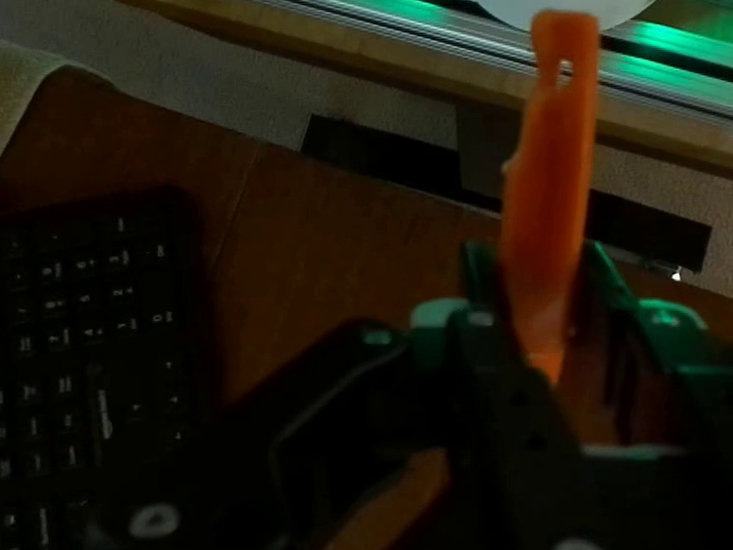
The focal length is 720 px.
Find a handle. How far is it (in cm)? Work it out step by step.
Position in the image: (554, 152)
Edge pixels: (503, 191), (588, 201)
Span in the image = √((588 − 503)² + (201 − 191)²) = 86 px
True span ≈ 1.8 cm
Depth = focal length × true span / span in the image = 720 × 1.8 / 86 = 15.1 cm
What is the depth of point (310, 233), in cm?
41.8
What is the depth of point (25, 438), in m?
0.391
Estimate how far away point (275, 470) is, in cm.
9.1
